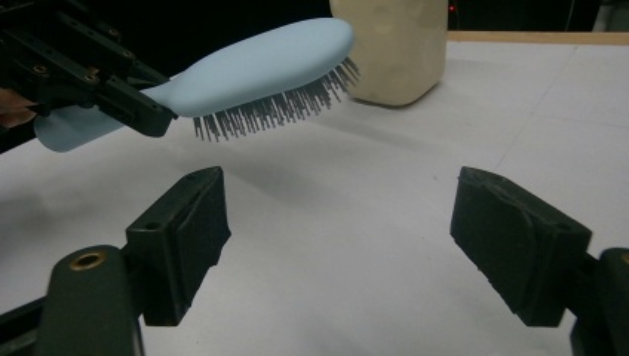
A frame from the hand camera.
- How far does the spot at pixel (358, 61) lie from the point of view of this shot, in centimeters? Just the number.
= 28.6
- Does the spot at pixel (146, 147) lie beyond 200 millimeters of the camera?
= Yes.
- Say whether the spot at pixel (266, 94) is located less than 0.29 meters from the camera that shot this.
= Yes.
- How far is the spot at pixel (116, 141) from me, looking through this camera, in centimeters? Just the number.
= 37.1
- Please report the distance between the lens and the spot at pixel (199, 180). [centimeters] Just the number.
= 8.9
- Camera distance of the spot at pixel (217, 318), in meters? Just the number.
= 0.166
